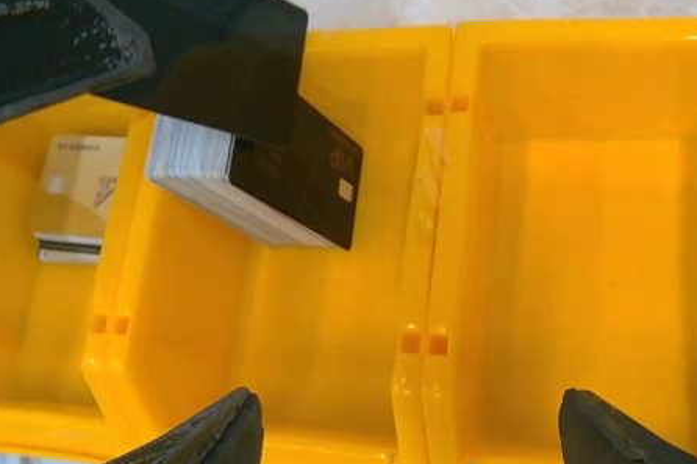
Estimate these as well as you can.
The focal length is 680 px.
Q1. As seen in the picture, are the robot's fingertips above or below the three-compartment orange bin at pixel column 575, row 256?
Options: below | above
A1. below

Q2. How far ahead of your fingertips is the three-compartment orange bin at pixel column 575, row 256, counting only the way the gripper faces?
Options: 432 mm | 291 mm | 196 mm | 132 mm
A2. 132 mm

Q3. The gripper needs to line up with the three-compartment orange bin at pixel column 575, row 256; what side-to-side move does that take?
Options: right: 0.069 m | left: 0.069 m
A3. right: 0.069 m

